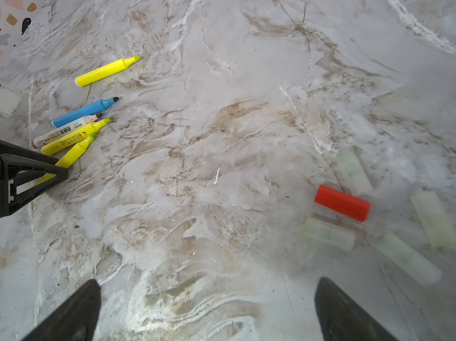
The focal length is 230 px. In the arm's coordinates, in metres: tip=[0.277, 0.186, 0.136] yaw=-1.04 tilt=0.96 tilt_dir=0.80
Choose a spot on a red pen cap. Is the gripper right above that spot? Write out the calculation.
Red pen cap: pixel (342, 202)
Where the gripper would land: (256, 282)
Gap right in the image ~ 0.077 m
Gap up in the image ~ 0.054 m
Image right, in the arm's axes = (cos(yaw), sin(yaw)) = (cos(-1.04), sin(-1.04)) = (0.506, -0.862)
Image up, in the arm's axes = (-sin(yaw), cos(yaw)) = (0.862, 0.506)
Move = gap right * image right + gap up * image up = 0.077 * (0.506, -0.862) + 0.054 * (0.862, 0.506) = (0.086, -0.039) m
Goal = tip + move = (0.277, 0.186) + (0.086, -0.039) = (0.363, 0.147) m
Length of the move = sqrt(0.086**2 + (-0.039)**2) = 0.094 m
Lined up (within 0.02 m)? 0.094 >= 0.02, so no
